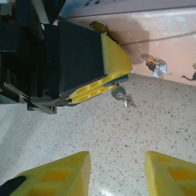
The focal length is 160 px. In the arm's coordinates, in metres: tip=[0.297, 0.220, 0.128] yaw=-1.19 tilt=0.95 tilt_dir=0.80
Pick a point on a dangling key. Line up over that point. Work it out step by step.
Dangling key: pixel (121, 94)
Spot straight below the gripper: (166, 160)
Error right in the image ≈ -0.013 m
Error up in the image ≈ 0.056 m
Image right, in the arm's axes = (cos(yaw), sin(yaw)) = (cos(-1.19), sin(-1.19)) = (0.372, -0.928)
Image up, in the arm's axes = (-sin(yaw), cos(yaw)) = (0.928, 0.372)
Move = error right · image right + error up · image up = -0.013 · (0.372, -0.928) + 0.056 · (0.928, 0.372) = (0.047, 0.033) m
Goal = tip + move = (0.297, 0.220) + (0.047, 0.033) = (0.344, 0.253) m
Length of the move = √(0.047² + 0.033²) = 0.057 m
Lined up to begin with (within 0.02 m)? 0.057 ≥ 0.02, so no
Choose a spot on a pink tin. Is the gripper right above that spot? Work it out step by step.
Pink tin: pixel (188, 49)
Spot straight below the gripper: (166, 160)
Error right in the image ≈ 0.048 m
Error up in the image ≈ 0.075 m
Image right, in the arm's axes = (cos(yaw), sin(yaw)) = (cos(-1.19), sin(-1.19)) = (0.372, -0.928)
Image up, in the arm's axes = (-sin(yaw), cos(yaw)) = (0.928, 0.372)
Move = error right · image right + error up · image up = 0.048 · (0.372, -0.928) + 0.075 · (0.928, 0.372) = (0.087, -0.017) m
Goal = tip + move = (0.297, 0.220) + (0.087, -0.017) = (0.384, 0.203) m
Length of the move = √(0.087² + (-0.017)²) = 0.089 m
Lined up (within 0.02 m)? 0.089 ≥ 0.02, so no
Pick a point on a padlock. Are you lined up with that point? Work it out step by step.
Padlock: pixel (98, 27)
Spot straight below the gripper: (166, 160)
Error right in the image ≈ -0.018 m
Error up in the image ≈ 0.113 m
Image right, in the arm's axes = (cos(yaw), sin(yaw)) = (cos(-1.19), sin(-1.19)) = (0.372, -0.928)
Image up, in the arm's axes = (-sin(yaw), cos(yaw)) = (0.928, 0.372)
Move = error right · image right + error up · image up = -0.018 · (0.372, -0.928) + 0.113 · (0.928, 0.372) = (0.098, 0.059) m
Goal = tip + move = (0.297, 0.220) + (0.098, 0.059) = (0.395, 0.279) m
Length of the move = √(0.098² + 0.059²) = 0.114 m
Lined up (within 0.02 m)? 0.114 ≥ 0.02, so no
